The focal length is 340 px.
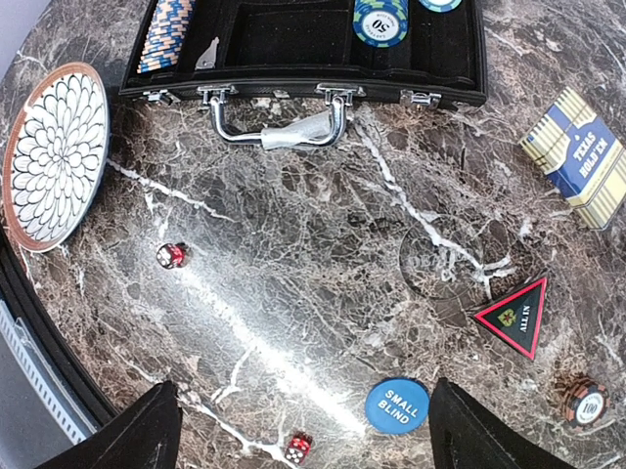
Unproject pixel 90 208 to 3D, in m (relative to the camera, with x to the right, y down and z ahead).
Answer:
(-0.217, -0.027, 0.294)

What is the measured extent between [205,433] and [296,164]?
246 millimetres

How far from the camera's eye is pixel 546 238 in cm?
20.2

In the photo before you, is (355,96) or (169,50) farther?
(169,50)

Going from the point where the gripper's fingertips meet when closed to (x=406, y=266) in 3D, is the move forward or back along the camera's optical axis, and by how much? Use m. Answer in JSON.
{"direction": "forward", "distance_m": 0.128}

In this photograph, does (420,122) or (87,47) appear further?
(87,47)

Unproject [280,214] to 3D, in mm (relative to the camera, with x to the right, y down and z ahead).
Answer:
(-17, -15, 247)

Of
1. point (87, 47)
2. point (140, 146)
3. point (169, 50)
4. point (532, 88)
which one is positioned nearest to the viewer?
point (532, 88)

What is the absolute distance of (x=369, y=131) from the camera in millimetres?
234

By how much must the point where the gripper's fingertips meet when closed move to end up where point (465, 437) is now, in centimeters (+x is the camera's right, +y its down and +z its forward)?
(4.1, 0.0, -2.5)

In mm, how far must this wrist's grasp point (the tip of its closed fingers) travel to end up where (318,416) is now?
169

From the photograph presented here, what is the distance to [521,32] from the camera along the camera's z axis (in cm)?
20.5

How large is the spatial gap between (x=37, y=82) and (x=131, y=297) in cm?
35.4

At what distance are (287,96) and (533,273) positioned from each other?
228mm

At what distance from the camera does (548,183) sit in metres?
0.202

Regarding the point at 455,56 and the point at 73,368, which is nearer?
the point at 455,56

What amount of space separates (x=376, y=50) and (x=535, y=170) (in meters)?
0.151

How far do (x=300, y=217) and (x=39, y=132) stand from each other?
1.125 ft

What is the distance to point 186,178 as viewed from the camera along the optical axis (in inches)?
10.51

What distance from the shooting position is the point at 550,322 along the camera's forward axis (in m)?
0.199

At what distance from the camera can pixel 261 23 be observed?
0.249 meters

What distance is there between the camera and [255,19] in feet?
0.821

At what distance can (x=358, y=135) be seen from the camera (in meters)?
0.236

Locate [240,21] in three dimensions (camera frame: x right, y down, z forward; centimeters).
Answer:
(-5.4, -18.2, 24.4)

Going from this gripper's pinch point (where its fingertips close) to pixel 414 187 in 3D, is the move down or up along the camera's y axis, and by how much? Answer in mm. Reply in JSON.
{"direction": "up", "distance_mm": 86}

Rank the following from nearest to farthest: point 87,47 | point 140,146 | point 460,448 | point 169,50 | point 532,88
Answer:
1. point 460,448
2. point 532,88
3. point 169,50
4. point 140,146
5. point 87,47

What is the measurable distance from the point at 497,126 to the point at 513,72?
52mm
